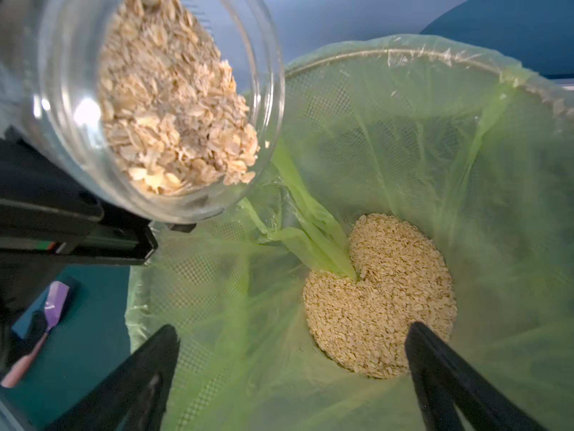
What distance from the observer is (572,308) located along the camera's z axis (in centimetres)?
13.4

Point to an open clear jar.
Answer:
(52, 111)

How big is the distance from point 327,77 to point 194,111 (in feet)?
0.422

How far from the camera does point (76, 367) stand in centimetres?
52.0

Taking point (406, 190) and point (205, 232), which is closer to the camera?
point (205, 232)

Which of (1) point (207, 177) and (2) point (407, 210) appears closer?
(1) point (207, 177)

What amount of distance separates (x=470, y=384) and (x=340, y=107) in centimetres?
18.6

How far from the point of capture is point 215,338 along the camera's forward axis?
0.622ft

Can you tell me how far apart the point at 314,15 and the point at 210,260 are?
34.9cm

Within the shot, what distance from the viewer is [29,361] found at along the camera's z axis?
572 mm

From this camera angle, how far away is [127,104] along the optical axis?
82 millimetres

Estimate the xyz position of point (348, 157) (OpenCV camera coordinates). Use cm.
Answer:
(6.5, -5.8, 25.5)

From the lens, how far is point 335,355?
1.166 feet

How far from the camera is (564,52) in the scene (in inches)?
10.99

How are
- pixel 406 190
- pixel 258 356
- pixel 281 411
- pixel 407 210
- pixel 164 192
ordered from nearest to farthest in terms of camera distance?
1. pixel 164 192
2. pixel 281 411
3. pixel 258 356
4. pixel 406 190
5. pixel 407 210

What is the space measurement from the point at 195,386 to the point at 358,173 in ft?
0.771

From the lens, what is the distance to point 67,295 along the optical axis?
60.2 centimetres

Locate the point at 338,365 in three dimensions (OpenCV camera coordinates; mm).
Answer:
(67, 179, 322)
